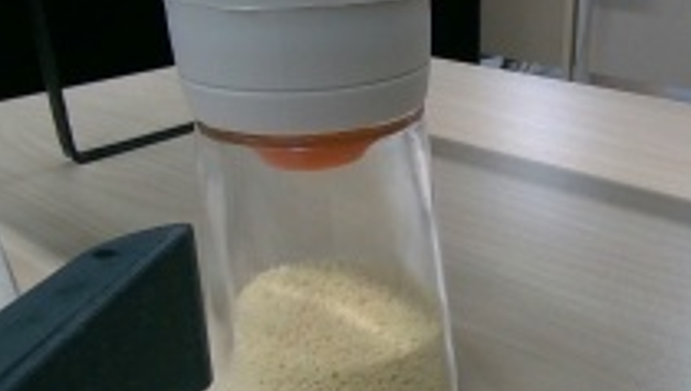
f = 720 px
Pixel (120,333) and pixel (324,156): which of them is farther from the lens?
pixel (324,156)
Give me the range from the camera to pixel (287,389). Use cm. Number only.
16.6
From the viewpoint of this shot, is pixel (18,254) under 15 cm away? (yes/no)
no
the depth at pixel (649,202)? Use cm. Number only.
33.8
